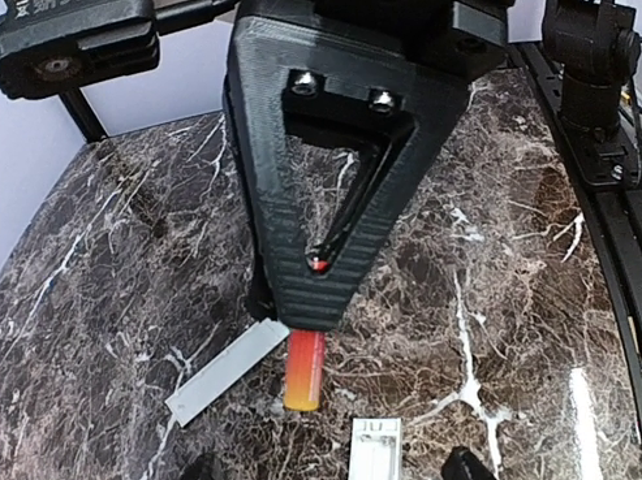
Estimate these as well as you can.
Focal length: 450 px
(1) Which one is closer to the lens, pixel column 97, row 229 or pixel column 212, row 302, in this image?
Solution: pixel column 212, row 302
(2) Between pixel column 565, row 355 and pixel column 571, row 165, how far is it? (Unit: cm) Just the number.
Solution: 20.0
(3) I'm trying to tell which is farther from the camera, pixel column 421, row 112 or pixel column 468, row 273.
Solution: pixel column 468, row 273
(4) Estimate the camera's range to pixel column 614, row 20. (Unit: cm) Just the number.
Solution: 27.5
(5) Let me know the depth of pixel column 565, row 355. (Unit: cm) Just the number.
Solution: 26.4
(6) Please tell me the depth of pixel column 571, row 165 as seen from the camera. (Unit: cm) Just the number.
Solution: 37.6
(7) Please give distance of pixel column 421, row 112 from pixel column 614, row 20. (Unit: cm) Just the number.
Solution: 30.0
